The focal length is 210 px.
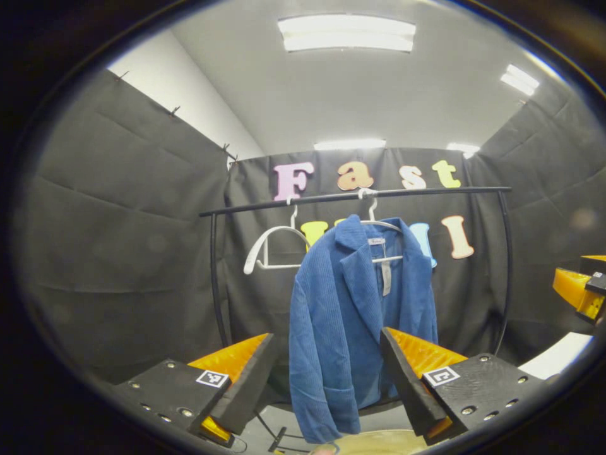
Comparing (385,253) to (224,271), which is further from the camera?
(224,271)

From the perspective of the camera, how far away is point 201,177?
1186 millimetres

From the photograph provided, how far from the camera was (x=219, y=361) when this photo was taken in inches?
3.72

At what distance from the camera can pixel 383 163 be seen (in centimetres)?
122.2

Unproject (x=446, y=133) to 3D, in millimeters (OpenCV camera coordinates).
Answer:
(1871, -1466, 1913)

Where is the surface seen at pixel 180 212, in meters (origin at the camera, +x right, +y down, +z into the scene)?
(-0.683, -0.097, 0.969)

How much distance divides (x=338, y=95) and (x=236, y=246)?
7.167 feet

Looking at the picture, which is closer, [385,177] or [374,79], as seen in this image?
[385,177]

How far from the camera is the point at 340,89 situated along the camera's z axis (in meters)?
1.792

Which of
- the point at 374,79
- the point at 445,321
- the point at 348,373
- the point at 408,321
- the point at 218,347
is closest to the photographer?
the point at 348,373

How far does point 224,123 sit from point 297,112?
3.224 feet

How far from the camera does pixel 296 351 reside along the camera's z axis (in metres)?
0.307

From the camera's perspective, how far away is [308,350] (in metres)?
0.304

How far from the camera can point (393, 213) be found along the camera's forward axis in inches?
42.14

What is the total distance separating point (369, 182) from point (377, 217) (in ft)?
0.974

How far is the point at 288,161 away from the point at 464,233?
130.4 centimetres

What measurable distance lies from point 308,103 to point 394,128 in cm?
120.3

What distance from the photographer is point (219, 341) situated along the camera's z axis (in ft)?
3.199

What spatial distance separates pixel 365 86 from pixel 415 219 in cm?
185.3

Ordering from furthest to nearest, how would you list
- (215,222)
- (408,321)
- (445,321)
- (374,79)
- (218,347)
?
1. (374,79)
2. (218,347)
3. (445,321)
4. (215,222)
5. (408,321)

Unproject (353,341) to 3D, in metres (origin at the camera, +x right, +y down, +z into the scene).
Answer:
(0.100, 0.274, 0.354)

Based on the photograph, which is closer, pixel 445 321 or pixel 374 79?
pixel 445 321

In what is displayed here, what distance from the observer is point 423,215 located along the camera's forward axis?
1001 millimetres
